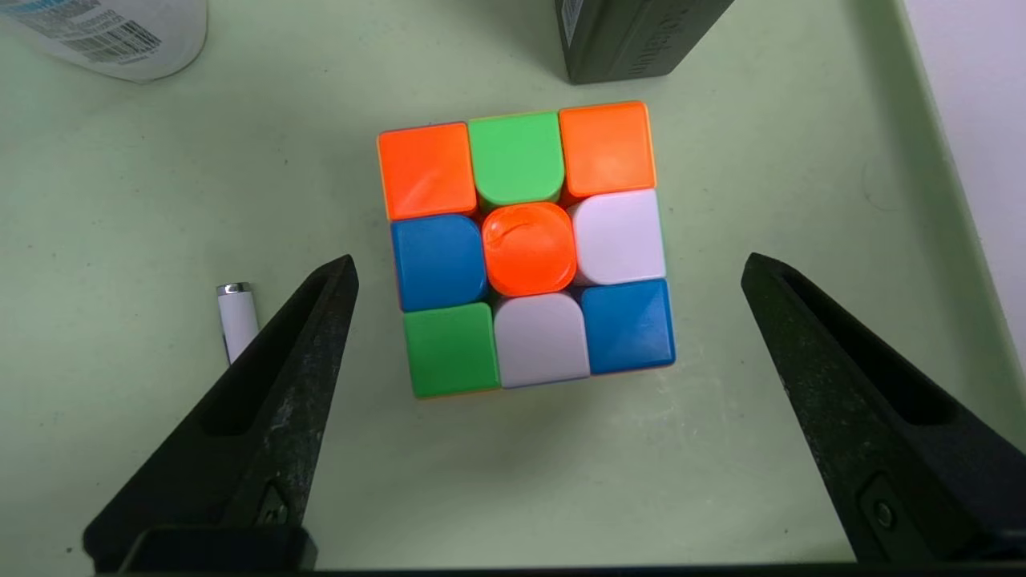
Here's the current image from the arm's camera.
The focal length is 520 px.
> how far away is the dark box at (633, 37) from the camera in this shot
12.8 cm
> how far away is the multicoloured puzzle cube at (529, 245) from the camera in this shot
10.1 cm
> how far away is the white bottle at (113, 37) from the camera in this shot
12.8 cm
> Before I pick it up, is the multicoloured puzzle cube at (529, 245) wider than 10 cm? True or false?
False
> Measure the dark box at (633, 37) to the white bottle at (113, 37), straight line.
13.0 cm
